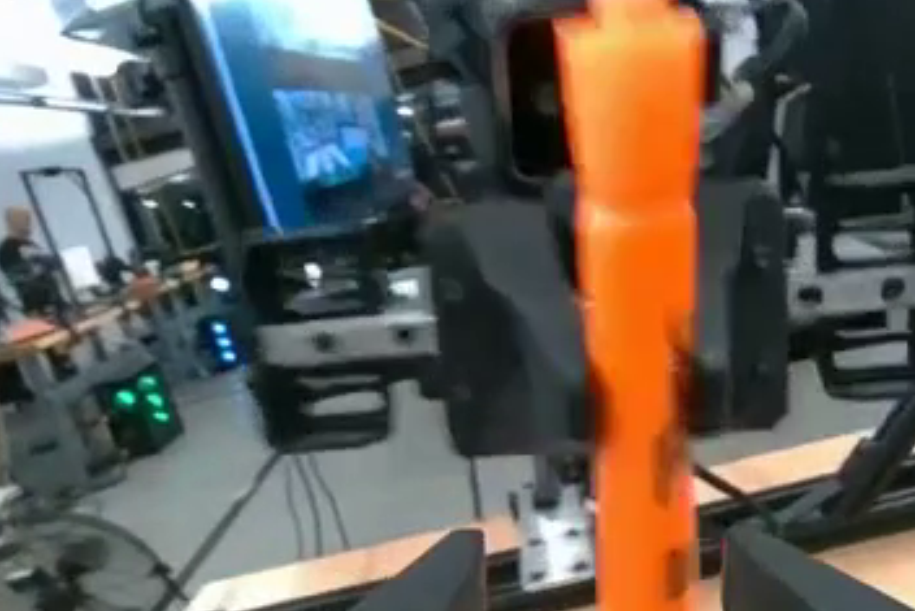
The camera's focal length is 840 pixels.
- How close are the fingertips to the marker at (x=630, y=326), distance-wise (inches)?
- approximately 1.5 inches
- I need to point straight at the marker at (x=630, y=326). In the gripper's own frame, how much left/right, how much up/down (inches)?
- 0.3 inches right; 0.9 inches up
